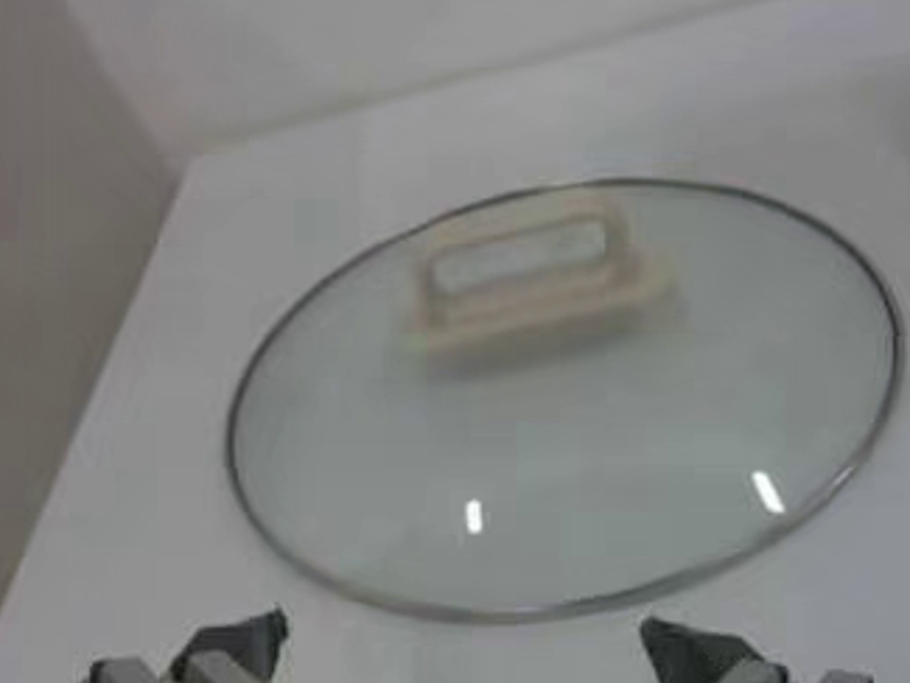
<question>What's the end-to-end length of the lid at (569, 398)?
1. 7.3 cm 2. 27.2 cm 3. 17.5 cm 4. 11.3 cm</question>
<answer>2</answer>
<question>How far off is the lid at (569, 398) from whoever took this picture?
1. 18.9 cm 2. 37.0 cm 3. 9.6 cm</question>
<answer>2</answer>
